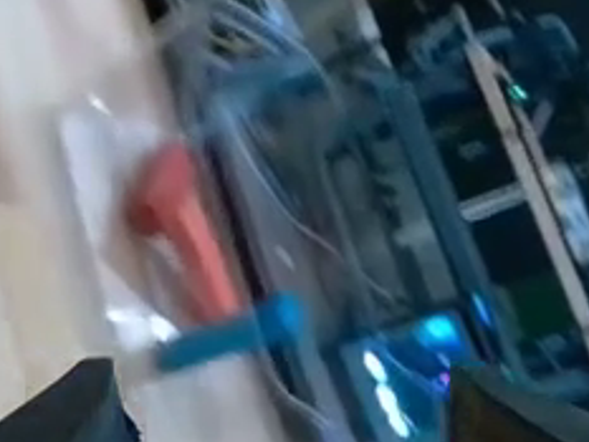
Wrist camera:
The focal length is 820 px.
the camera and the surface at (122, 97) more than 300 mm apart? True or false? true
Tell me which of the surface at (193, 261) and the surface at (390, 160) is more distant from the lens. the surface at (390, 160)
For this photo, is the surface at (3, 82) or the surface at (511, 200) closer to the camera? the surface at (3, 82)
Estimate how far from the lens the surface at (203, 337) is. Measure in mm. 431 mm
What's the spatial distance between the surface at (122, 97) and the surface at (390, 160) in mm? 2871 mm
